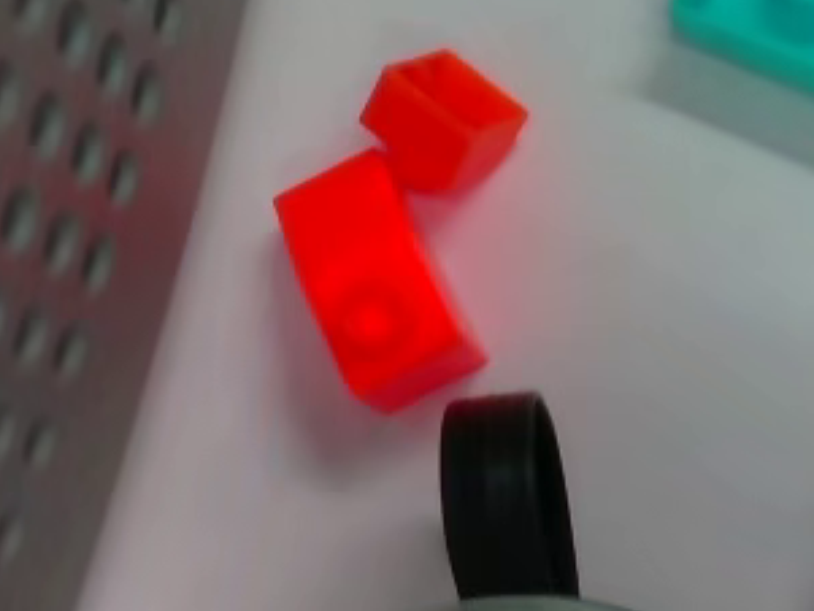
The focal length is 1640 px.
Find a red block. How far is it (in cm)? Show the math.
Position in the image: (442, 117)
Endpoints: (379, 81), (490, 167)
Size in the image = √((490 - 379)² + (167 - 81)²) = 140 px
True size ≈ 1.9 cm
Depth = focal length × true size / size in the image = 1640 × 1.9 / 140 = 22.3 cm
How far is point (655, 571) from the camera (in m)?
0.210
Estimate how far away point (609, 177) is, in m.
0.225
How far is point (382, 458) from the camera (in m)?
0.217
